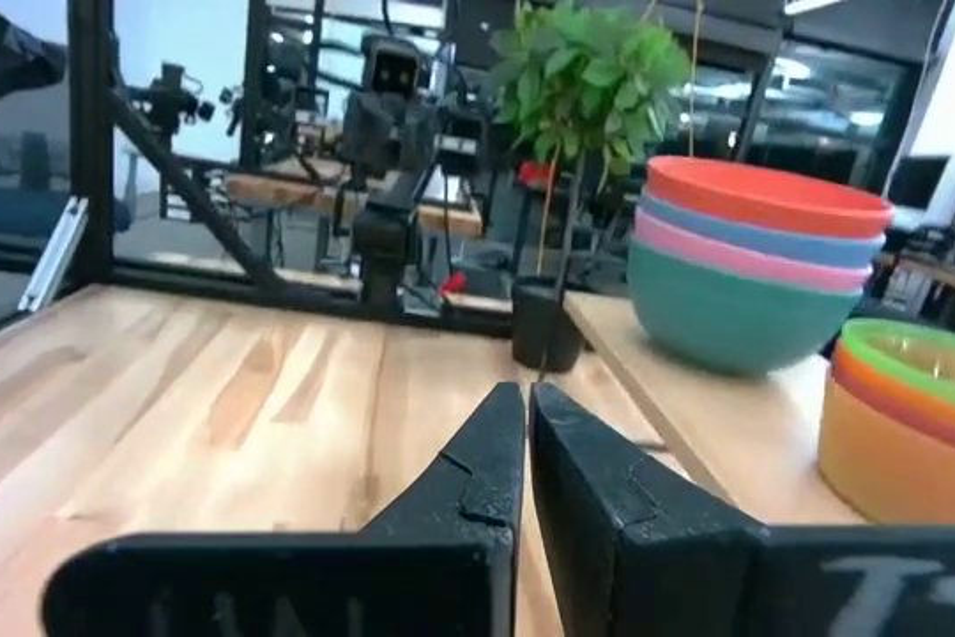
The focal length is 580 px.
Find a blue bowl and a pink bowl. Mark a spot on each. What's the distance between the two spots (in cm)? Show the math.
Blue bowl: at (828, 250), depth ≈ 31.6 cm
Pink bowl: at (710, 253), depth ≈ 33.4 cm
Difference in the image plane ≈ 5.9 cm
Depth difference = 33.4 - 31.6 = 1.8 cm
Total distance = sqrt(difference in the image plane^2 + depth difference^2) = sqrt(5.9^2 + 1.8^2) = 6.2 cm
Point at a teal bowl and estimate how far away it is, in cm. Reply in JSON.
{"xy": [741, 326], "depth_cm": 34.8}
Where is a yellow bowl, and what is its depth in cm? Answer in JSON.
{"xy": [906, 478], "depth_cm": 21.3}
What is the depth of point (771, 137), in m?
3.950
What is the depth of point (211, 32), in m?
3.517
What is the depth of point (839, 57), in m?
3.792
